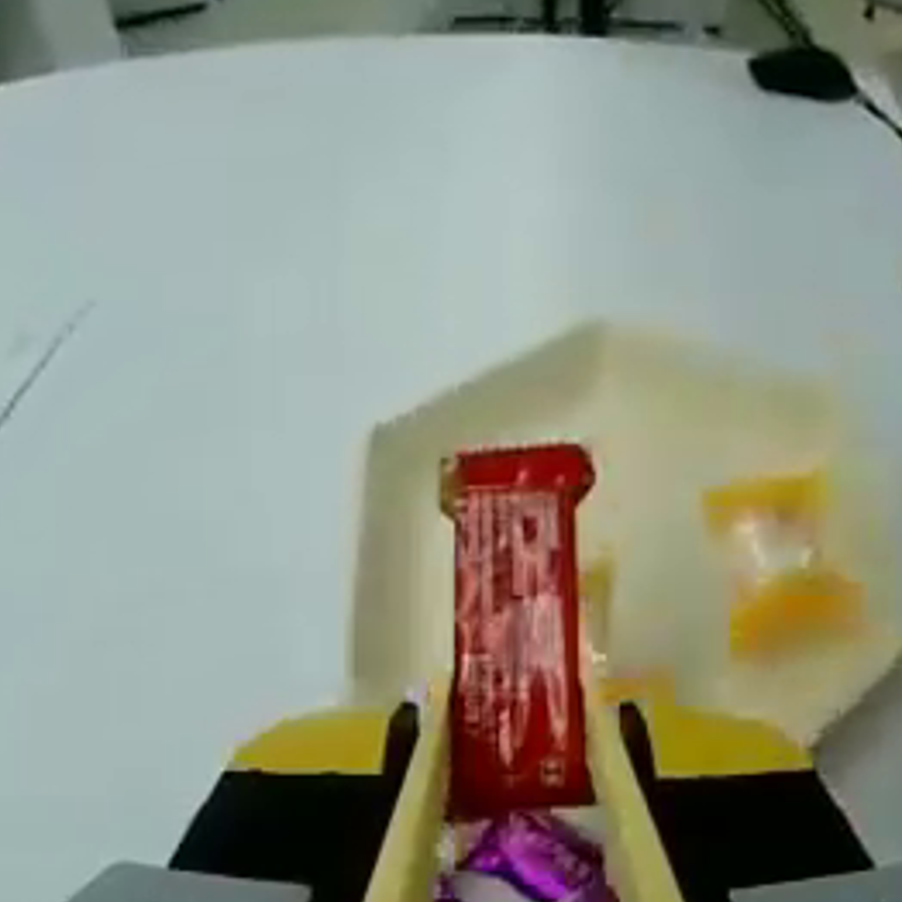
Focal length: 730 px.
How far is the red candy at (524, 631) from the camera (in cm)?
14.6
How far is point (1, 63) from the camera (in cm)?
217.7
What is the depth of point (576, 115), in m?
0.539
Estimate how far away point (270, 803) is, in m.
0.073
